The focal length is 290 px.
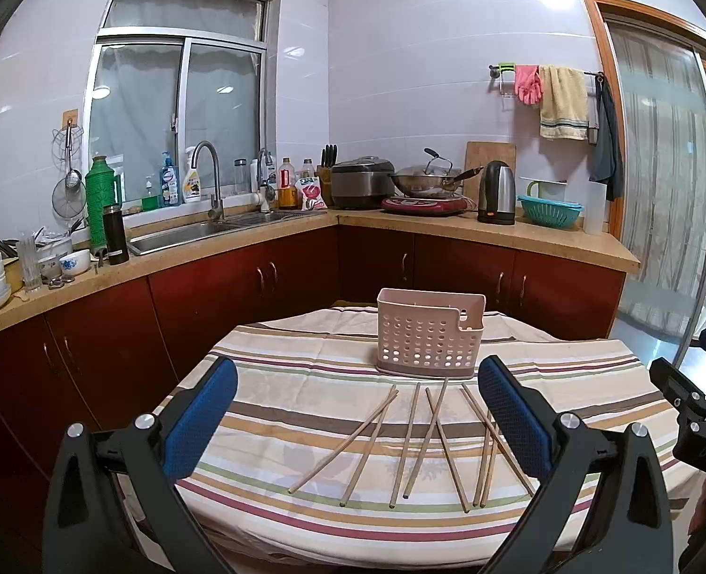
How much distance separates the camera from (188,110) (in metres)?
1.175

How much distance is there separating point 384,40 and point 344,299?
5.173 feet

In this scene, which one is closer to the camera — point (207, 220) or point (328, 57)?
point (207, 220)

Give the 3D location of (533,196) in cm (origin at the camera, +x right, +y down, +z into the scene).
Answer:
(74.3, -36.9, 98.6)

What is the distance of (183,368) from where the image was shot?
77.5 centimetres

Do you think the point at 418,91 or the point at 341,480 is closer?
the point at 341,480

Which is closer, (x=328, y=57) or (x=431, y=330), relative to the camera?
(x=431, y=330)

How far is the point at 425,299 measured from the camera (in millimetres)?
513

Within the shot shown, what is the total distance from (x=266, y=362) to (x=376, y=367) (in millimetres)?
221

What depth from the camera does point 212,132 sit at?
1333 millimetres

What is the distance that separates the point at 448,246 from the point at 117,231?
1011 millimetres

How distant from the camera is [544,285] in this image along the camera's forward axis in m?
0.749

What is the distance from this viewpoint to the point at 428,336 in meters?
0.472

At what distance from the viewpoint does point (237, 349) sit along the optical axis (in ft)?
1.965

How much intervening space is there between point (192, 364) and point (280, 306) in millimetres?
390

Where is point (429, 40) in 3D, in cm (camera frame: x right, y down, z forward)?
(41.9, -136.8, 113.5)

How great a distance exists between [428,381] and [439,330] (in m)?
0.103

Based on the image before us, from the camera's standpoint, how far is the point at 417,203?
109.0 centimetres

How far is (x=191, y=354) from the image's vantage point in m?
0.793

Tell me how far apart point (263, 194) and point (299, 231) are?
509 millimetres

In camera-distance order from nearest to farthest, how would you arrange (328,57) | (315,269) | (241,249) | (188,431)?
(188,431) < (241,249) < (315,269) < (328,57)

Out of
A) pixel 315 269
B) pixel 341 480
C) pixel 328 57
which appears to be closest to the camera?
pixel 341 480

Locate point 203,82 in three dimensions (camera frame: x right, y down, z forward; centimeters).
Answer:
(-86.7, -115.6, 118.6)
